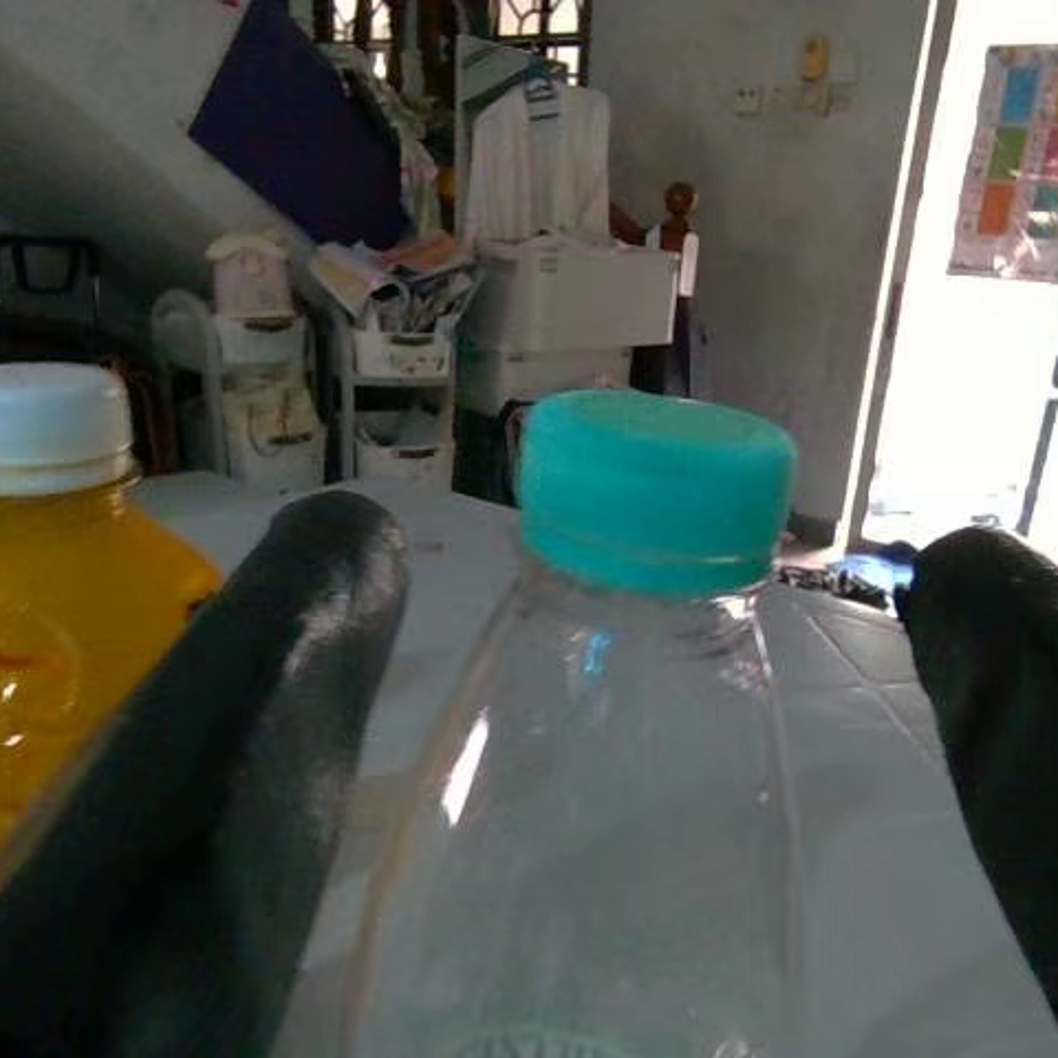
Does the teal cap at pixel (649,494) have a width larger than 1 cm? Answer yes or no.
yes
